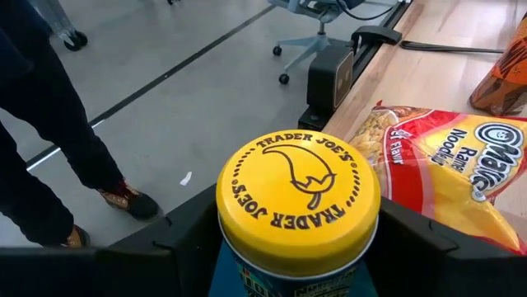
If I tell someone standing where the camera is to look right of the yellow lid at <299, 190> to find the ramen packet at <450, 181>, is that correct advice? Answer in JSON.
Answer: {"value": "yes"}
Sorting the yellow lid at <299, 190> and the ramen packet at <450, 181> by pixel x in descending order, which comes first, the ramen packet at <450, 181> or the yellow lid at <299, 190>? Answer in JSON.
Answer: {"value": "the ramen packet"}
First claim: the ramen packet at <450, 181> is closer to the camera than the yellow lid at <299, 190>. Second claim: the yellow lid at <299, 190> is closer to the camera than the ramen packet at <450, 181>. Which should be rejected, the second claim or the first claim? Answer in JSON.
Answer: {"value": "the first claim"}
